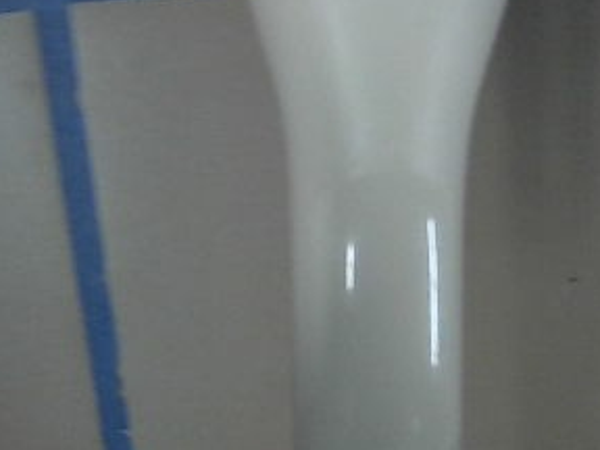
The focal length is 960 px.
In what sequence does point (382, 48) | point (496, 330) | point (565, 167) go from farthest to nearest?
point (496, 330), point (565, 167), point (382, 48)

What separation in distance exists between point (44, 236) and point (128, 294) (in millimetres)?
32

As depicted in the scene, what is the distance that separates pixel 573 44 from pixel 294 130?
0.169 meters

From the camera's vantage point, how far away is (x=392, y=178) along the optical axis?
132 millimetres

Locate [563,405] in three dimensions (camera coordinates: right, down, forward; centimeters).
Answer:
(9.3, 6.3, 34.2)

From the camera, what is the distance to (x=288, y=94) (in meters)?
0.140

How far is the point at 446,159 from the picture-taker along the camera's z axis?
136 mm

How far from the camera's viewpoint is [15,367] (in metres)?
0.316

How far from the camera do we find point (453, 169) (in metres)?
0.137

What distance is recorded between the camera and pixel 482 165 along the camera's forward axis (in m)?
0.297

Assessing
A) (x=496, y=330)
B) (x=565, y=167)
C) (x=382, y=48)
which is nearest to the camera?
(x=382, y=48)

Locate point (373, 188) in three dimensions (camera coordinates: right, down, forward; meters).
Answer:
(0.010, -0.005, 0.132)

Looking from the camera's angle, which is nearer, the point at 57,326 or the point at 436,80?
the point at 436,80

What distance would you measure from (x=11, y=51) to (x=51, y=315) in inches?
3.44

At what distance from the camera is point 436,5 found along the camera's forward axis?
130 mm

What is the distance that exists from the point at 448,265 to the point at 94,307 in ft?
0.634

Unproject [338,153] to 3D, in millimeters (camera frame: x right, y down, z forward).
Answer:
(5, -10, 133)

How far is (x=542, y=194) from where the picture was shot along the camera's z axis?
0.996ft

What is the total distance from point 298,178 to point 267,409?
0.669 ft

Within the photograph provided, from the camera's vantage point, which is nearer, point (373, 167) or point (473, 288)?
point (373, 167)

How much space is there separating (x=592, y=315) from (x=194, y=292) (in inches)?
5.25

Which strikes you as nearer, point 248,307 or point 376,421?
point 376,421

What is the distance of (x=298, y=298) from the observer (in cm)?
14.3
